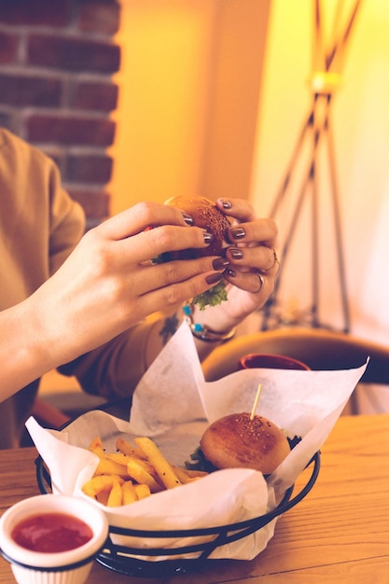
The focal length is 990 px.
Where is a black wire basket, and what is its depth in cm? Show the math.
Position in the image: (195, 550)
Edge pixels: (97, 556), (312, 486)
Span in pixels = √((312 - 97)² + (556 - 486)²) = 226 px
Actual span ≈ 17.7 cm
Depth = focal length · actual span / span in pixels = 990 · 17.7 / 226 = 77.5 cm
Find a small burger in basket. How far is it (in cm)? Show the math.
Position in the image: (242, 444)
Edge pixels: (197, 449), (288, 441)
Span in pixels = √((288 - 197)² + (449 - 441)²) = 91 px
Actual span ≈ 8.0 cm
Depth = focal length · actual span / span in pixels = 990 · 8.0 / 91 = 87.0 cm
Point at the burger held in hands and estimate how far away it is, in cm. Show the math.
Position in the image: (215, 246)
Edge pixels: (197, 196), (213, 305)
Span in pixels = √((213 - 197)² + (305 - 196)²) = 110 px
Actual span ≈ 10.7 cm
Depth = focal length · actual span / span in pixels = 990 · 10.7 / 110 = 96.3 cm
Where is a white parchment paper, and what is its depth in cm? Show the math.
Position in the image: (180, 435)
Edge pixels: (51, 477), (342, 407)
Span in pixels = √((342 - 51)² + (477 - 407)²) = 299 px
Actual span ≈ 27.8 cm
Depth = focal length · actual span / span in pixels = 990 · 27.8 / 299 = 92.0 cm
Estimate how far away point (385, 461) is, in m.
1.02
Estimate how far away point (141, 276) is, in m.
0.86
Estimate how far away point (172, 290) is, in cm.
88.8
